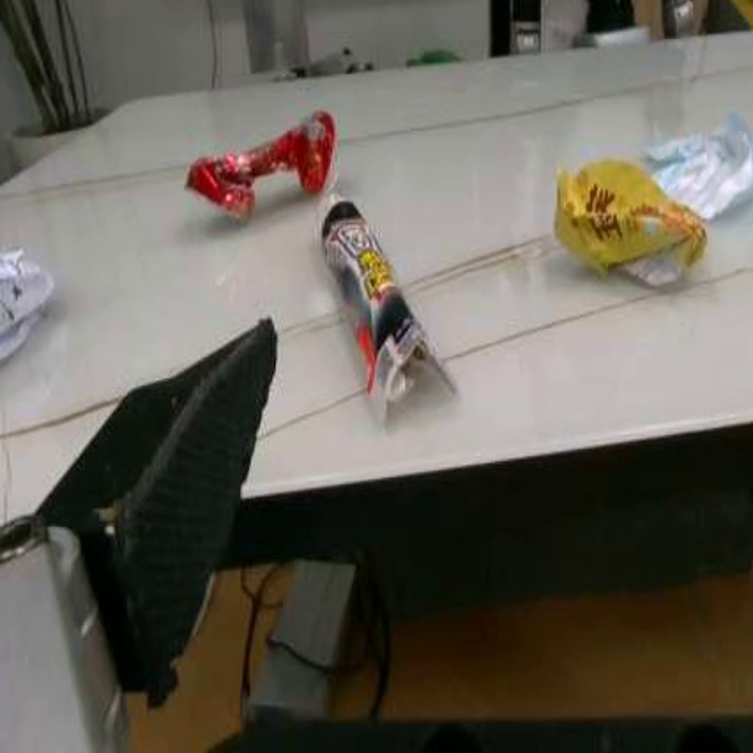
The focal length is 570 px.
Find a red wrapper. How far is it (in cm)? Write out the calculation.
Location: (303, 151)
Opposite edges: (208, 197), (335, 144)
Span in pixels = √((335 − 208)² + (197 − 144)²) = 138 px
Real span ≈ 11.0 cm
Distance = focal length × real span / span in pixels = 570 × 11.0 / 138 = 45.4 cm
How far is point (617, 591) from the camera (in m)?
1.157
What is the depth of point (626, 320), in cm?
33.3
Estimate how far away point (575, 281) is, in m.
0.370
